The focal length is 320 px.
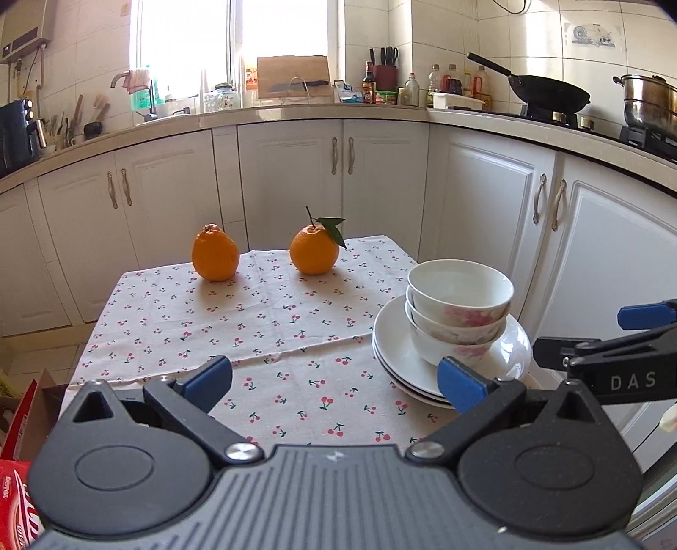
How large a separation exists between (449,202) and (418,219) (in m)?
0.223

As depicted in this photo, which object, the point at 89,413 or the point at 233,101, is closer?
the point at 89,413

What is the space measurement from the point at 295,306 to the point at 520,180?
0.755 meters

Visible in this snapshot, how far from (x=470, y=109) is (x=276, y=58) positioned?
3.095ft

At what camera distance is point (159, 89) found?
3.858ft

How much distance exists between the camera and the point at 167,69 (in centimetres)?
114.9

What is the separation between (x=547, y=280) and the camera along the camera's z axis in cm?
75.7

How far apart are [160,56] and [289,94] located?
2.464 feet

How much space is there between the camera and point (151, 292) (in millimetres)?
476

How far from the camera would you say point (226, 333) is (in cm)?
39.7

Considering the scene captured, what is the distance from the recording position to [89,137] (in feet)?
3.442

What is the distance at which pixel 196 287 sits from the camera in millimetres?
493

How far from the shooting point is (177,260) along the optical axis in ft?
3.672

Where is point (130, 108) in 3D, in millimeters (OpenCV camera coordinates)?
(-998, -855, 1117)

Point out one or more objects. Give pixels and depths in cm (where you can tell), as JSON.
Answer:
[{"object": "red box", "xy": [17, 487]}, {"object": "cherry-print tablecloth", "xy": [254, 322], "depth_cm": 42.1}]

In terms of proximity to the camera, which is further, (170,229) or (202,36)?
(202,36)

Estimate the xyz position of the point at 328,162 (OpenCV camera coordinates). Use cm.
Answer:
(-2.5, -45.4, 111.7)

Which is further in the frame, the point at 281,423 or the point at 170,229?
the point at 170,229
